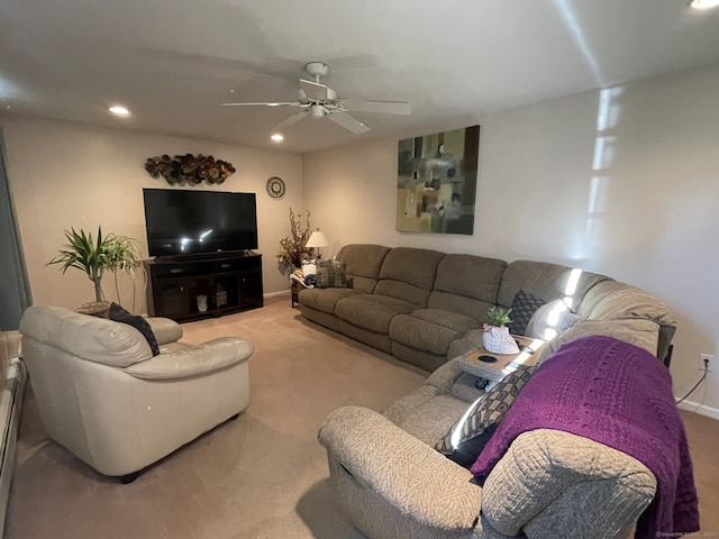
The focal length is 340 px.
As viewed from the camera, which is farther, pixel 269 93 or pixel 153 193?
pixel 153 193

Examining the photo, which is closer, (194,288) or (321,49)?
(321,49)

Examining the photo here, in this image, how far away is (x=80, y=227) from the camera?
386 cm

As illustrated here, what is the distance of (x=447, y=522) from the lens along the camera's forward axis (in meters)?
0.92

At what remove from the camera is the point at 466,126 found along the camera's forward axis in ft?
11.5

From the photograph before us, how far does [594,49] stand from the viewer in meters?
2.02

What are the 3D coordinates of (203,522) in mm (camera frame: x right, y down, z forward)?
(-724, 1179, 1560)

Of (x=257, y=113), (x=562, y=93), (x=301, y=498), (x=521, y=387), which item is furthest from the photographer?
(x=257, y=113)

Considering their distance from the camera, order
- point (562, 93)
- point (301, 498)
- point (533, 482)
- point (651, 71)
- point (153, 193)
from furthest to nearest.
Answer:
point (153, 193)
point (562, 93)
point (651, 71)
point (301, 498)
point (533, 482)

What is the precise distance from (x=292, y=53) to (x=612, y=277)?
2.90 m

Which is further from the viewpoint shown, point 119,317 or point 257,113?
point 257,113

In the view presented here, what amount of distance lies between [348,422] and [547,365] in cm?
75

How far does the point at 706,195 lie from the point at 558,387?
2393mm

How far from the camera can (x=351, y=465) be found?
117 cm

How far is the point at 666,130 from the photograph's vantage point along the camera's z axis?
2383 mm

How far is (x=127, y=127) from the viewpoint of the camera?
3.89 m

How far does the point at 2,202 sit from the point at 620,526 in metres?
4.42

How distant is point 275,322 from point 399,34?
3.40 m

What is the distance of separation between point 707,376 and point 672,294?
0.61 m

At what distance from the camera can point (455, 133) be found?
358 centimetres

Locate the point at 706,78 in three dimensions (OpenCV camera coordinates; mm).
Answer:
(2289, -1265, 2213)

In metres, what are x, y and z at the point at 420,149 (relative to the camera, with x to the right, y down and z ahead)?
(0.71, -1.40, 3.91)

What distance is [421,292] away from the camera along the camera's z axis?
3754 mm
